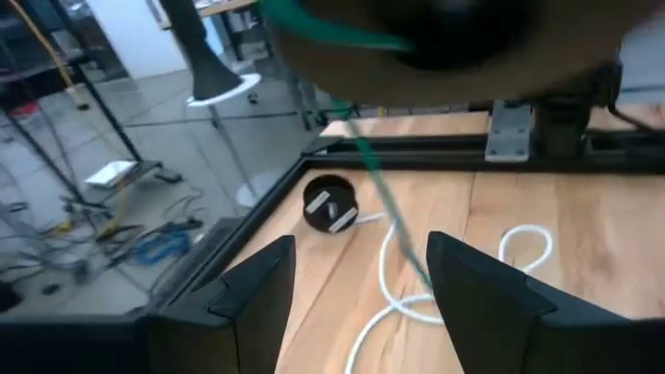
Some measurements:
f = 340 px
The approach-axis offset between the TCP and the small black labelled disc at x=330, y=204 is 0.278 meters.
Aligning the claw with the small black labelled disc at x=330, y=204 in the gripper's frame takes 0.016 meters to the left and 0.098 meters down.
